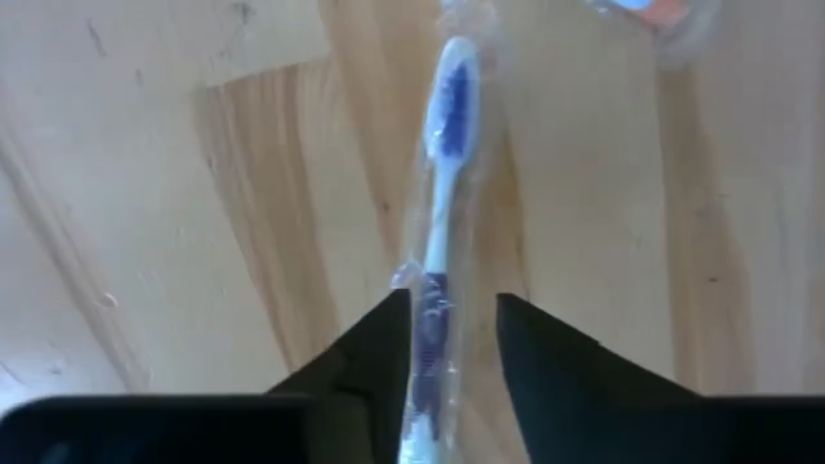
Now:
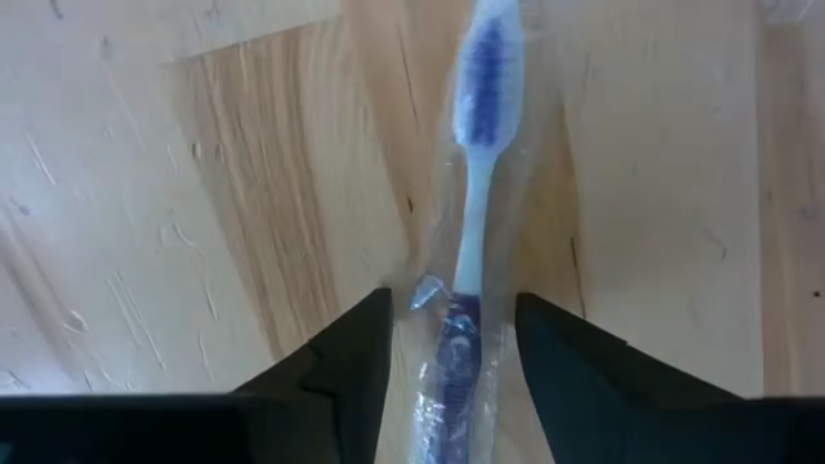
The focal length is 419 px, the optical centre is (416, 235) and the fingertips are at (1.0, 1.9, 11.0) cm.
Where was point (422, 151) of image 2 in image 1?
[395, 164]
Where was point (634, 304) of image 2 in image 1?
[566, 286]
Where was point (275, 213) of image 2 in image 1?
[276, 213]
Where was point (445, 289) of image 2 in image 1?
[421, 272]
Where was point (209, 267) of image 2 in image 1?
[221, 258]
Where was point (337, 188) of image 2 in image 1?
[326, 193]
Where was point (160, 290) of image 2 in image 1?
[180, 276]
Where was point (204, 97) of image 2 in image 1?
[219, 120]
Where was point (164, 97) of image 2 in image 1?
[186, 119]
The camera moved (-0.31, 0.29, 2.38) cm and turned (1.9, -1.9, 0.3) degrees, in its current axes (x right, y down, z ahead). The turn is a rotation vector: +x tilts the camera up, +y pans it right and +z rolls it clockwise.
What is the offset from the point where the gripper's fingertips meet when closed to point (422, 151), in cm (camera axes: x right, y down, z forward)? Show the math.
In image 1: (395, 164)
Lens distortion: small
Corrected for the turn = (395, 164) rotated by (-1.9, 1.9, -0.3) degrees = (409, 178)
Shift in y = 178 - 151 = 27 px
Pixels from centre = 178 - 235 = -57 px
Depth = (focal length * move down - pixels from centre * move ahead) / shift = (419 * 0.29 - (-57) * 2.38) / 27 = (121.51 - (-135.66)) / 27 = 257.17 / 27 = 9.5 cm
Right of the camera = (x - centre x) * depth / focal length = (422 - 416) * 9.5 / 419 = 0.1 cm
Down from the camera = (y - centre y) * depth / focal length = (151 - 235) * 9.5 / 419 = -1.9 cm
From the fingertips = (right, down, depth) - fingertips = (0.1, -1.9, 9.5) - (1.0, 1.9, 11.0) = (-0.9, -3.8, -1.5) cm
Between the fingers? no
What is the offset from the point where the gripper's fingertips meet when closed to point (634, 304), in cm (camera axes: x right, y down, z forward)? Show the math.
In image 1: (566, 286)
Lens distortion: small
Corrected for the turn = (566, 286) rotated by (-1.9, 1.9, -0.3) degrees = (583, 300)
Shift in x = 583 - 634 = -51 px
Pixels from centre = 583 - 416 = 167 px
Depth = (focal length * move right - pixels from centre * move ahead) / shift = (419 * (-0.31) - 167 * 2.38) / (-51) = (-129.89 - 397.46) / (-51) = -527.35 / (-51) = 10.3 cm
Right of the camera = (x - centre x) * depth / focal length = (634 - 416) * 10.3 / 419 = 5.4 cm
Down from the camera = (y - centre y) * depth / focal length = (304 - 235) * 10.3 / 419 = 1.7 cm
From the fingertips = (right, down, depth) - fingertips = (5.4, 1.7, 10.3) - (1.0, 1.9, 11.0) = (4.4, -0.2, -0.7) cm
Between the fingers? maybe
